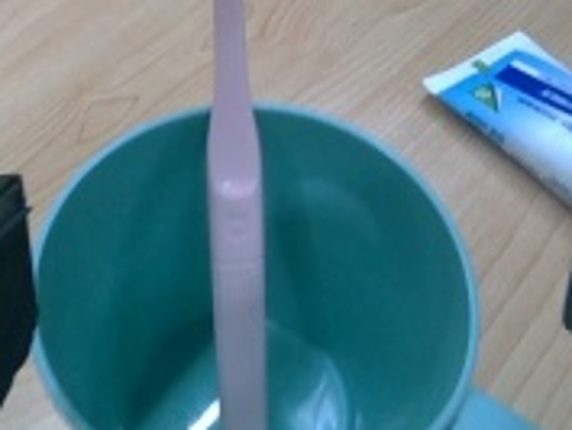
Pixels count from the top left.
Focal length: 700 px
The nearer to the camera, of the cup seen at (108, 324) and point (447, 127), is the cup seen at (108, 324).
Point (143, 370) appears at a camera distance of 209 millimetres.
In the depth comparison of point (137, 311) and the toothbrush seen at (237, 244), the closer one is the toothbrush seen at (237, 244).
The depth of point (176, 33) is 306 millimetres.
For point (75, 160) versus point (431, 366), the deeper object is point (75, 160).
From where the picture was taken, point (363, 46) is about 311 millimetres away.
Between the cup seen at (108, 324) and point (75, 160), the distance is 107 millimetres.
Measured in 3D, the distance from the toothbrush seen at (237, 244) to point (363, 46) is 179 millimetres.
